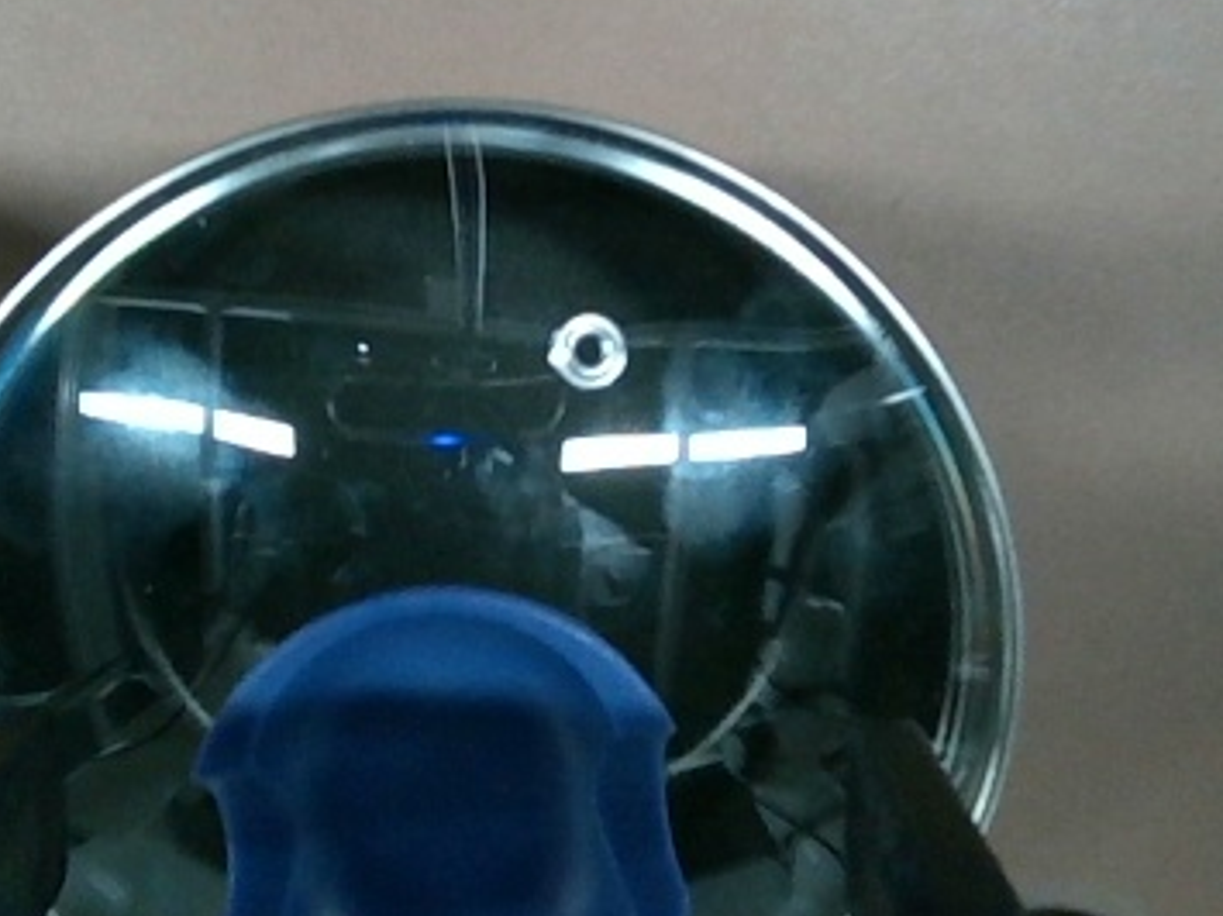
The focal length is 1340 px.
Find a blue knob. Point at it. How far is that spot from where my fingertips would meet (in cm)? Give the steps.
Where the fingertips would meet: pixel (457, 795), depth: about 16.4 cm
Blue knob: pixel (435, 776), depth: about 15.9 cm
Forward = object depth - fingertip depth = 15.9 - 16.4 = -0.5 cm
Right of the fingertips: about -0.2 cm
Down from the fingertips: about -0.4 cm
Distance = sqrt(forward^2 + right^2 + down^2) = sqrt((-0.5)^2 + (-0.2)^2 + (-0.4)^2) = 0.7 cm
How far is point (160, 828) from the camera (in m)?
0.21
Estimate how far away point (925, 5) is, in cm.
27.6
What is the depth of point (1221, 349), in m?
0.29
